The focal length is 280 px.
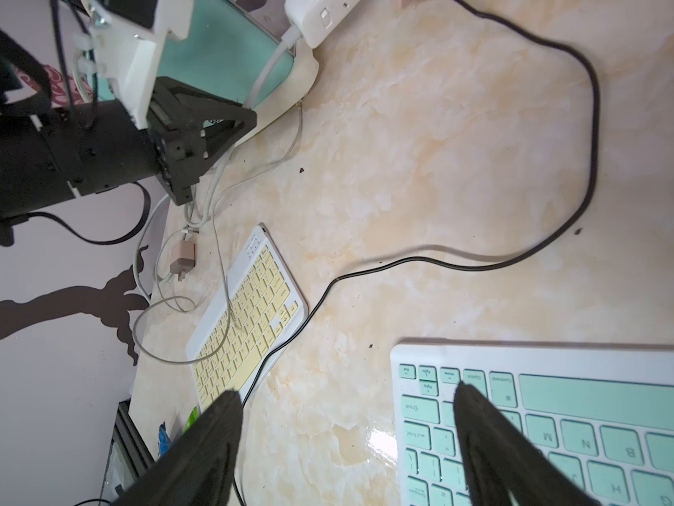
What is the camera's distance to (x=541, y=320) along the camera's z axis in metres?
0.178

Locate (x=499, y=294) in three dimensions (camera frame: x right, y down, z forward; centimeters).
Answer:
(11.4, 2.7, 19.5)

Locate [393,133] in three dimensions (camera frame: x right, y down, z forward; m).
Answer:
(0.055, -0.108, 0.269)

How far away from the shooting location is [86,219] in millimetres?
580

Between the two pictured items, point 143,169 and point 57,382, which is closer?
point 143,169

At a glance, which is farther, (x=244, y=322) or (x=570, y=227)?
(x=244, y=322)

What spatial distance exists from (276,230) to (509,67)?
0.926 ft

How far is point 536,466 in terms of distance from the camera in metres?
0.065

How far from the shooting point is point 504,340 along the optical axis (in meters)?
0.189

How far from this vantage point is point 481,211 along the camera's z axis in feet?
0.685

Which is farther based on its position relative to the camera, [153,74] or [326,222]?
[326,222]

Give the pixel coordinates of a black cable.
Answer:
(594, 131)

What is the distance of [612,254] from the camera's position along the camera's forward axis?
0.523 feet

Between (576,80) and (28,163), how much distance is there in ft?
1.185

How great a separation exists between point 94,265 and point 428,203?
2.248 ft

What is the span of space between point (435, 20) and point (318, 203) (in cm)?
19.8

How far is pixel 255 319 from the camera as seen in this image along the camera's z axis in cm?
36.4

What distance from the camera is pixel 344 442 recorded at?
0.260 m
